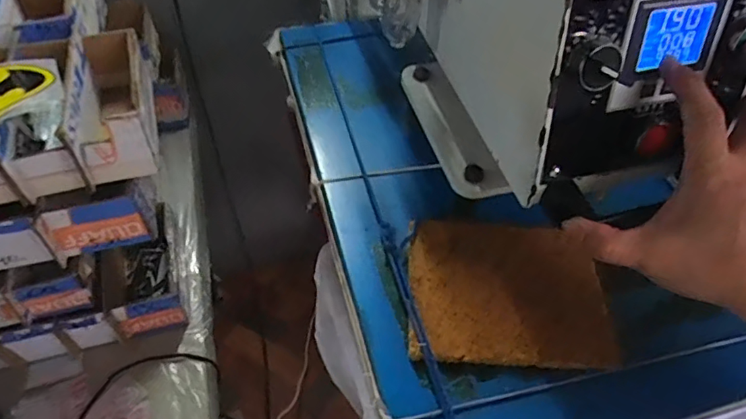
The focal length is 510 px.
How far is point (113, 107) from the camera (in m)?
0.492
